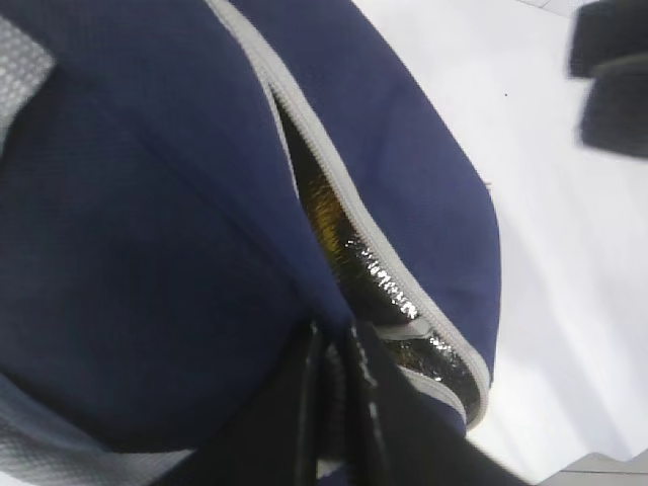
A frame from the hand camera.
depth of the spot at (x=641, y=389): 58 cm.
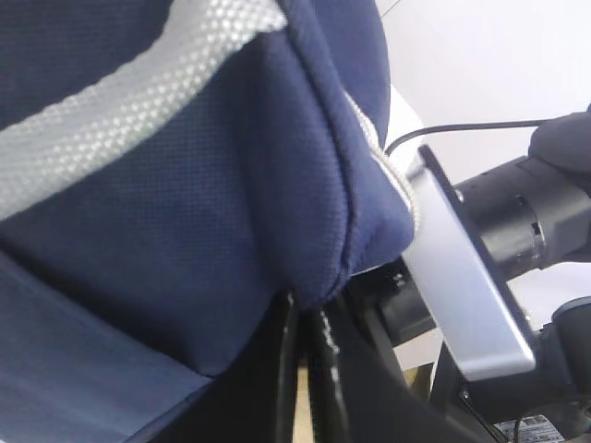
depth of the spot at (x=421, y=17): 81 cm.
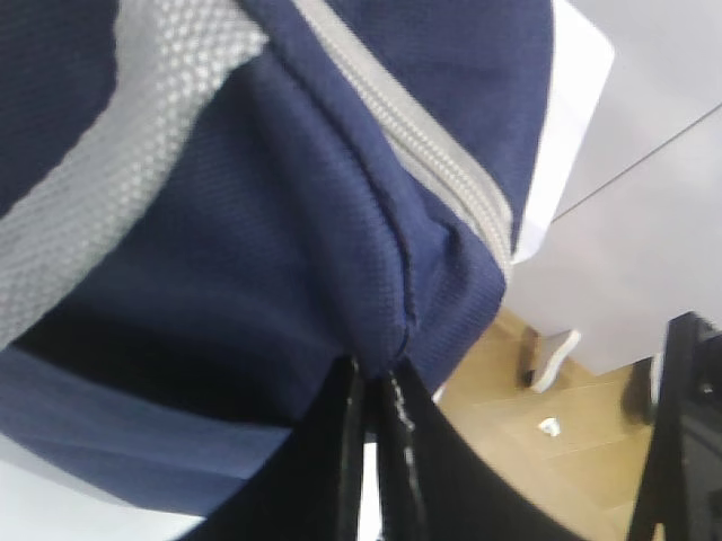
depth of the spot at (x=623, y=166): 103 cm.
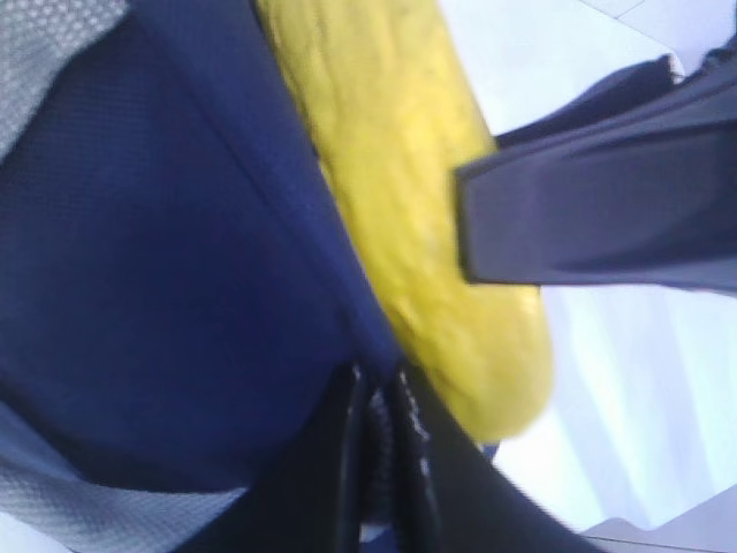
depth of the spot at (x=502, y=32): 52 cm.
